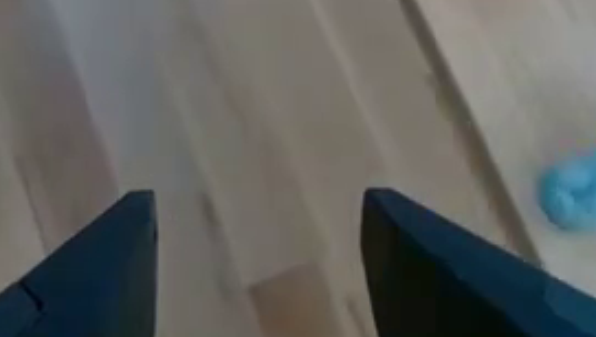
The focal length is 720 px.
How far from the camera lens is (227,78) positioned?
379mm

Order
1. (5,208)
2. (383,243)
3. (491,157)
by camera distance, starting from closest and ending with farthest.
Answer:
(383,243) → (491,157) → (5,208)

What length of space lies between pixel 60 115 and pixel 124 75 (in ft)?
0.130

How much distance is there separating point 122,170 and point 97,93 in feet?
0.142

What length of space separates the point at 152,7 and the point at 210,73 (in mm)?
49

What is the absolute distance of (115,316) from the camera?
75 millimetres

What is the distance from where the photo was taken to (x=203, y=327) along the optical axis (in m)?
0.355

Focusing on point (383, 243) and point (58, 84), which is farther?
point (58, 84)

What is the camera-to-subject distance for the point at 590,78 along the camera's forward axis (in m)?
0.250

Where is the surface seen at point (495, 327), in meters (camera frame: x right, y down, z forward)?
(0.018, 0.015, 0.073)

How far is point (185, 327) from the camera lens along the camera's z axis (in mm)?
354

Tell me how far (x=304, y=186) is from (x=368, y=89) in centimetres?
6.5

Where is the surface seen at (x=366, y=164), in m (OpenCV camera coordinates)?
(0.034, -0.003, 0.385)

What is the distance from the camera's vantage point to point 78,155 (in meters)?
0.358

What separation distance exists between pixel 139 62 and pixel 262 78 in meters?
0.067

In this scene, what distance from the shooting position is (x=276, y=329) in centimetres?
36.2

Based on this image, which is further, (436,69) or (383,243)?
(436,69)

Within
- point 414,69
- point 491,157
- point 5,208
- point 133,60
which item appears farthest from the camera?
point 414,69

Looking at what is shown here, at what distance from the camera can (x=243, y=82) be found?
38.0 cm

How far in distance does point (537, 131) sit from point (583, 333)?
0.183 m

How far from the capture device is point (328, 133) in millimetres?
384

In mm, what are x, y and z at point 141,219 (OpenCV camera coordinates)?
(-21, 7, 92)

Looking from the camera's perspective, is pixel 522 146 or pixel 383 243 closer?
pixel 383 243
